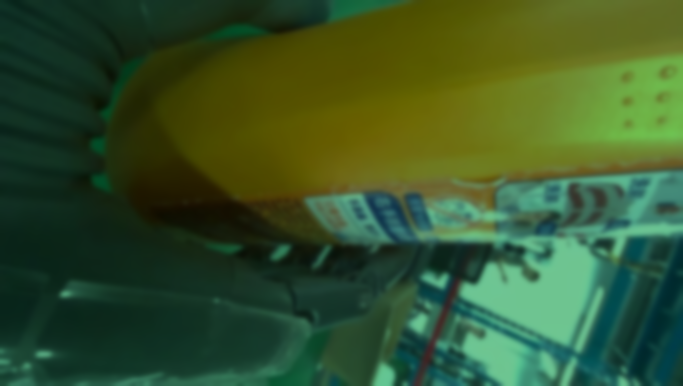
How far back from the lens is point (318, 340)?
71.7 centimeters.
